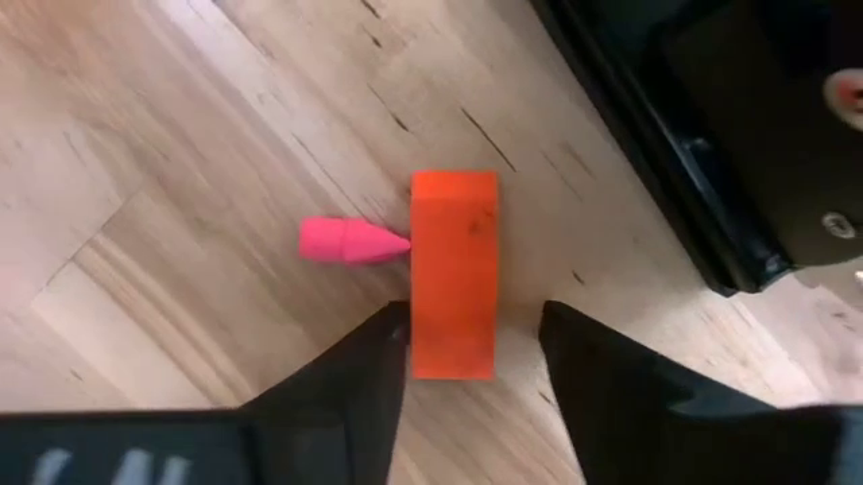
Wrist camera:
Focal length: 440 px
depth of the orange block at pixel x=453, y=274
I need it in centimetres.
10.0cm
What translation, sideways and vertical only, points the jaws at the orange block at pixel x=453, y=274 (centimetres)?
Left by 0.7cm, then up by 1.4cm
